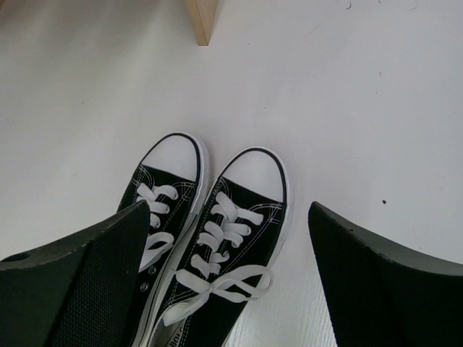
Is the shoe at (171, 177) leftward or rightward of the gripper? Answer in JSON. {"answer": "left"}
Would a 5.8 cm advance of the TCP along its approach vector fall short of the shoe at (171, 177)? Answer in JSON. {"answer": true}
